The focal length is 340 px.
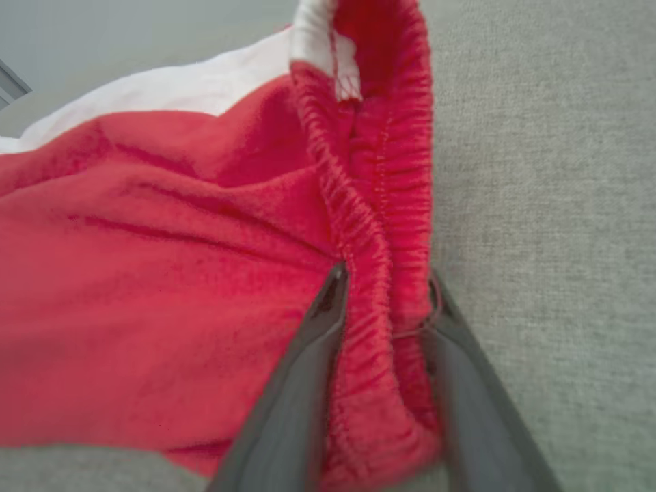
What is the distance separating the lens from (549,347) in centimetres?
7.1

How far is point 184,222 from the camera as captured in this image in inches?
4.46

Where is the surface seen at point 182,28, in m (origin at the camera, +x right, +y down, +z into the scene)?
(-0.261, -0.393, 0.632)

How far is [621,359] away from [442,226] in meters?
0.053

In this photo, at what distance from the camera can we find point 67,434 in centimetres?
10.2

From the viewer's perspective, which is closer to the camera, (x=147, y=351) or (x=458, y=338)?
(x=458, y=338)

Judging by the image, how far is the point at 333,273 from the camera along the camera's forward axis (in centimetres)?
8.8

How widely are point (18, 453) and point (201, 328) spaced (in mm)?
81

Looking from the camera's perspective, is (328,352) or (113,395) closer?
(328,352)

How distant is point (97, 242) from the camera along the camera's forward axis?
0.124 metres

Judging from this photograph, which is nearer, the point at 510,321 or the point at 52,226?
the point at 510,321

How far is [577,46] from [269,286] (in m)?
0.149

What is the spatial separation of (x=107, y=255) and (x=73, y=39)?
34.22 inches

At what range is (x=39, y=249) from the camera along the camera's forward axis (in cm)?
13.0

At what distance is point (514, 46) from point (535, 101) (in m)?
0.040

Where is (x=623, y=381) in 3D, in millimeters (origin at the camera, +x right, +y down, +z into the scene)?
(62, 29, 62)

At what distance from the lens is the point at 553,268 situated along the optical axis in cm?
7.9

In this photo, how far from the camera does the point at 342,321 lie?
78 millimetres

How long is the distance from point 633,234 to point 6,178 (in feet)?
0.757

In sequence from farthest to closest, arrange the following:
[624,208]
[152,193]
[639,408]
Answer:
[152,193] > [624,208] > [639,408]

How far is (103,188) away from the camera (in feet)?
0.410

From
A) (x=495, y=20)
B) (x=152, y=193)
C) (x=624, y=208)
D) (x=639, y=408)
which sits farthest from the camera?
(x=495, y=20)

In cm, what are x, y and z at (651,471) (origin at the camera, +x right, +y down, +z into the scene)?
(6.1, 4.3, 5.4)
